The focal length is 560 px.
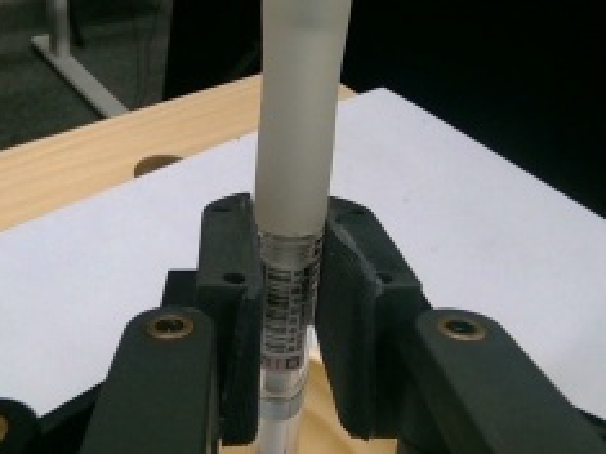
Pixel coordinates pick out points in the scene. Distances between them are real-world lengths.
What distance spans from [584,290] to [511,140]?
1.640 ft

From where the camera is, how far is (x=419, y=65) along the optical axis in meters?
0.949

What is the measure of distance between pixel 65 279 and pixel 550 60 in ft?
2.370

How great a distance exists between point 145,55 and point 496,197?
1.539 metres

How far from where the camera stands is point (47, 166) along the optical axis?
38.7 cm

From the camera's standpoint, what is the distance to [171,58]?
1429 millimetres

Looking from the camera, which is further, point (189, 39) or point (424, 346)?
point (189, 39)

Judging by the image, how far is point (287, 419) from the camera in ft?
0.342

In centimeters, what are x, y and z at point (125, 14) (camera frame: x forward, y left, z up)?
(192.1, 62.8, 75.1)

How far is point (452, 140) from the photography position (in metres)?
0.497

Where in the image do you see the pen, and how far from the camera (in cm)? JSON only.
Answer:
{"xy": [287, 305], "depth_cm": 9.9}

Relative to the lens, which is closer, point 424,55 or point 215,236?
point 215,236

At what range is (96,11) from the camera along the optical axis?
1.884 metres

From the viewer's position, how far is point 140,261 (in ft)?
1.043

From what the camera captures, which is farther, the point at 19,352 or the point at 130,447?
the point at 19,352

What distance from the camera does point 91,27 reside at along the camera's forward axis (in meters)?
1.795

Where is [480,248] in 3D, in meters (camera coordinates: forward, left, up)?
(0.399, -0.121, -0.015)

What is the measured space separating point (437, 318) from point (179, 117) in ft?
1.385
